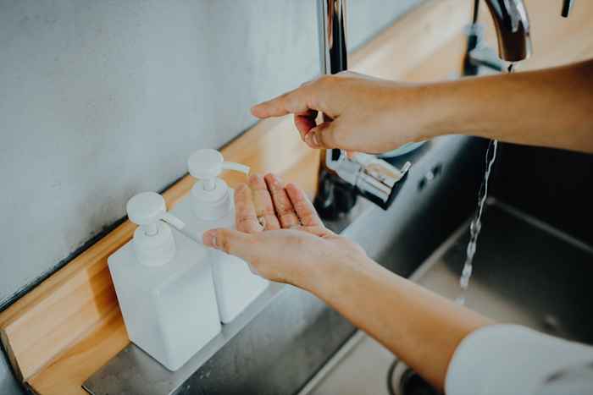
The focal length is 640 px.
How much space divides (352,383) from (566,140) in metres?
0.49

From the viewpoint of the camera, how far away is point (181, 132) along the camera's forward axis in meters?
0.68

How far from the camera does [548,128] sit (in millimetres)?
545

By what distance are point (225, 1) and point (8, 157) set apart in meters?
0.26

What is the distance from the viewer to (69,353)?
659mm

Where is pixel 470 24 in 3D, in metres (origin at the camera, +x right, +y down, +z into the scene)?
(0.27, -0.27, 1.00)

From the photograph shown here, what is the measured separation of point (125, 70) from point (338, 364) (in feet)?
1.73

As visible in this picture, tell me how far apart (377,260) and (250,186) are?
29 cm

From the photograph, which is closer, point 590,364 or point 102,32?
point 590,364

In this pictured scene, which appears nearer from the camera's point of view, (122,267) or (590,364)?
(590,364)

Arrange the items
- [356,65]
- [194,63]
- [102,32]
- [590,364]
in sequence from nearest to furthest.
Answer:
[590,364], [102,32], [194,63], [356,65]

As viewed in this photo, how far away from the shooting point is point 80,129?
22.5 inches

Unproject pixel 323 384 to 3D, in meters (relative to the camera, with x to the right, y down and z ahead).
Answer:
(0.04, 0.26, 0.88)

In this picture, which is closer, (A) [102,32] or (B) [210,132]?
(A) [102,32]

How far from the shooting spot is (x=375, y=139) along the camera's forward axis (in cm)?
60

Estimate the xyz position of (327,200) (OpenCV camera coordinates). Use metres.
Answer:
(0.04, 0.00, 0.82)

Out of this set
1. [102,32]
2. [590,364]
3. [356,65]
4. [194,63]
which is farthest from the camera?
[356,65]

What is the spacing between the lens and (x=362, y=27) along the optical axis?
86 cm

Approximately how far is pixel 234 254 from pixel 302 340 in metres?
0.28

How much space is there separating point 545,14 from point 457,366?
801 mm

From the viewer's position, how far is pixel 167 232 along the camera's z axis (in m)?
0.60

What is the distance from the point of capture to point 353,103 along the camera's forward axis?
0.60 metres

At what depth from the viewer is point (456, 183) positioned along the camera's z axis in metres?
1.01
